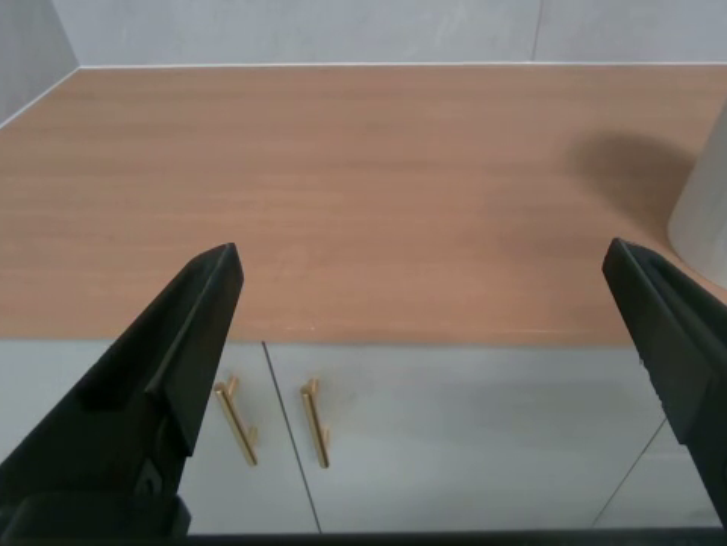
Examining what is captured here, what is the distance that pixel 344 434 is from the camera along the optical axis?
544 mm

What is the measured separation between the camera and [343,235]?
0.49 m

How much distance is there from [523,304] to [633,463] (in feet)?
1.12

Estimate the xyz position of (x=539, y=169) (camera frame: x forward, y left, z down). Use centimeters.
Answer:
(58.0, -21.3, -12.5)

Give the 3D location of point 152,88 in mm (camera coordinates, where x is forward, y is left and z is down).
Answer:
(804, 340, -297)

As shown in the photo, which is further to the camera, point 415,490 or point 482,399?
point 415,490

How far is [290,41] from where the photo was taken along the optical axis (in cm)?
84.0

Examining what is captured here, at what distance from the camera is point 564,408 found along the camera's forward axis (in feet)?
1.60

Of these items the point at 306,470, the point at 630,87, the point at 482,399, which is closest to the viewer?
the point at 482,399

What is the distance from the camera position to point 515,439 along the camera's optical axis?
0.54 meters

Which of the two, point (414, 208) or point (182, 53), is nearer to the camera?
point (414, 208)

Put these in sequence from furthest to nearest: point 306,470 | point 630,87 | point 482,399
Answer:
point 630,87 → point 306,470 → point 482,399

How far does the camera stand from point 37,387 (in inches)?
18.92

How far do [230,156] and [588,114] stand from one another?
50.5 cm

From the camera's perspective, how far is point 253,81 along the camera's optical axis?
0.81 m

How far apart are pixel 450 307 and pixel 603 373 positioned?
0.521 feet

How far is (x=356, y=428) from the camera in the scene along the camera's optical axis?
53.0 centimetres

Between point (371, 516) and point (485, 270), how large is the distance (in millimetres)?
511

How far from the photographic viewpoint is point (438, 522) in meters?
0.77

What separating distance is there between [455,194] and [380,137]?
16.3 cm

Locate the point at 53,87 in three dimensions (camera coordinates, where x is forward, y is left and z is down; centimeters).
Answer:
(82.6, 51.0, -30.6)

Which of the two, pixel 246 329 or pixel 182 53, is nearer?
pixel 246 329

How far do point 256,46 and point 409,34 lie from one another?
0.860ft
